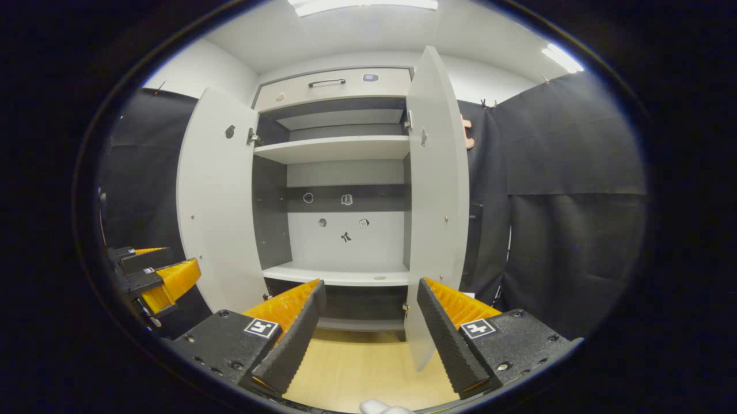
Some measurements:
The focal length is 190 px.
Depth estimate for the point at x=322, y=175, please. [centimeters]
76.0
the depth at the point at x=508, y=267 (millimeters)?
934
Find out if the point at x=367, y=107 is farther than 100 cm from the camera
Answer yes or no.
no
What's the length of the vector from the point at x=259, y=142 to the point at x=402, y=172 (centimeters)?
56.2
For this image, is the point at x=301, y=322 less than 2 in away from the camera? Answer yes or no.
no
